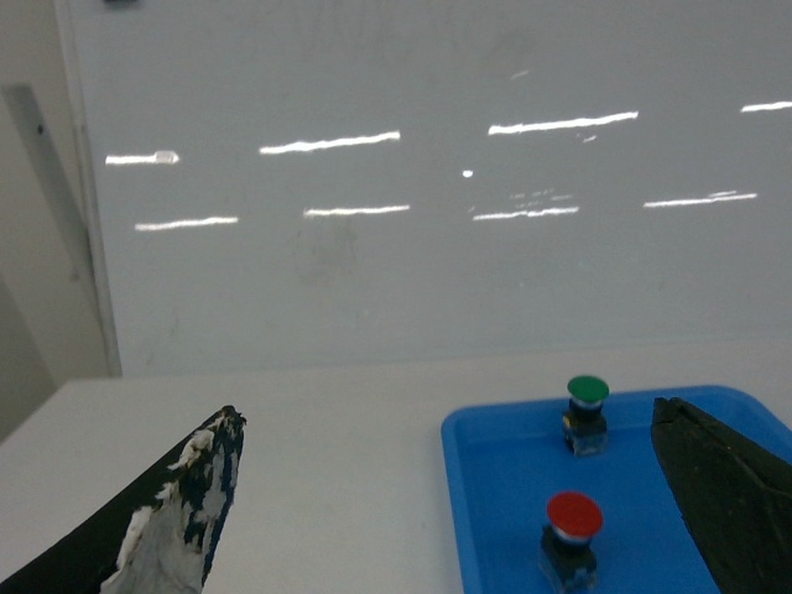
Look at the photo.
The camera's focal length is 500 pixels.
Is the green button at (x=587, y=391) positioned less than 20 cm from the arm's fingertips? nope
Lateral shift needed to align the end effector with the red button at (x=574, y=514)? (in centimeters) 11.0 cm to the right
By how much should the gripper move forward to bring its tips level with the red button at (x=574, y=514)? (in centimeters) 14.9 cm
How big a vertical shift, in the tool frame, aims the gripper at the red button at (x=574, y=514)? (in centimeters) 22.9 cm down
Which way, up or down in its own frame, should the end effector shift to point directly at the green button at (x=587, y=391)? down
